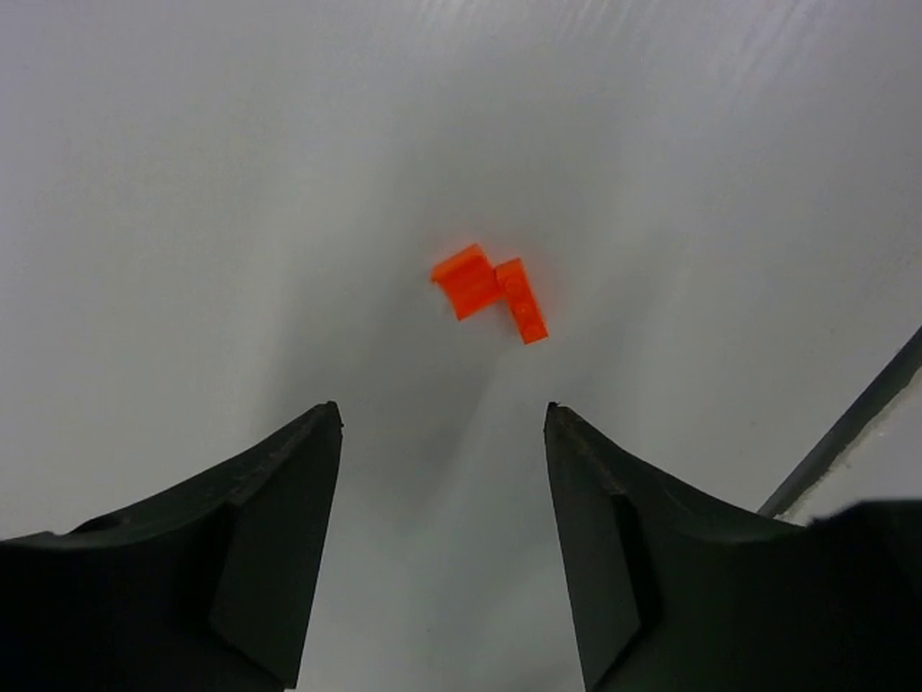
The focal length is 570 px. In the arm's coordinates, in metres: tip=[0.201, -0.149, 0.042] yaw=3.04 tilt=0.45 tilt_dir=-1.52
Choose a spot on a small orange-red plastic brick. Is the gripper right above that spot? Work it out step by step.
Small orange-red plastic brick: at (466, 277)
Where the gripper would land: (453, 353)
Offset right in the picture ≈ 0.004 m
Offset up in the picture ≈ 0.028 m
Picture right, in the arm's axes = (cos(yaw), sin(yaw)) = (cos(3.04), sin(3.04)) = (-0.995, 0.101)
Picture up, in the arm's axes = (-sin(yaw), cos(yaw)) = (-0.101, -0.995)
Move = offset right · picture right + offset up · picture up = 0.004 · (-0.995, 0.101) + 0.028 · (-0.101, -0.995) = (-0.007, -0.027) m
Goal = tip + move = (0.201, -0.149) + (-0.007, -0.027) = (0.194, -0.176) m
Distance to move = √((-0.007)² + (-0.027)²) = 0.028 m
Lined up (within 0.02 m)? 0.028 ≥ 0.02, so no
